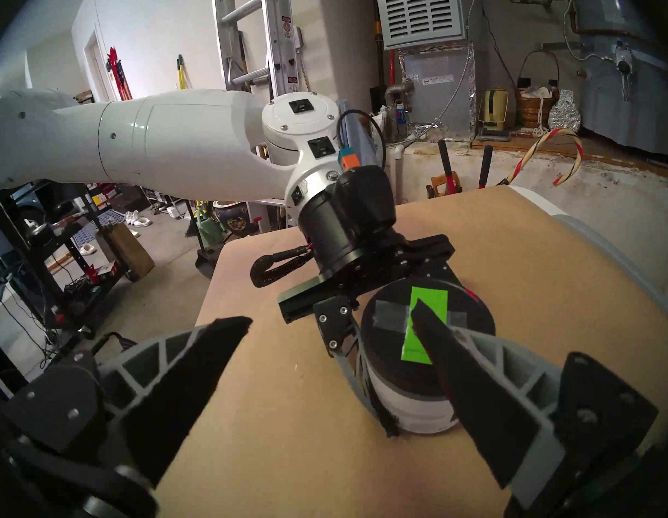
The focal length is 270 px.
> Looking at this photo, would you say the spot at (423, 124) is nearer to the camera than the spot at (134, 48)?
Yes
> Need the closer of the spot at (199, 216) and the spot at (531, 211) to the camera.
The spot at (531, 211) is in front.
> Between the spot at (416, 341) and the spot at (356, 185), what's the distance?
Just about 0.10 m.
> Figure out the depth difference between the spot at (118, 61) and the closer spot at (356, 185)
That's about 2.01 m.
> Give me the depth of the spot at (416, 341).
I'd estimate 0.14 m.
> How far is the spot at (199, 216) away from the spot at (134, 48)?
My estimate is 1.82 m.
> What's the 3D distance the spot at (423, 124) to the spot at (118, 61)?
approx 3.24 m
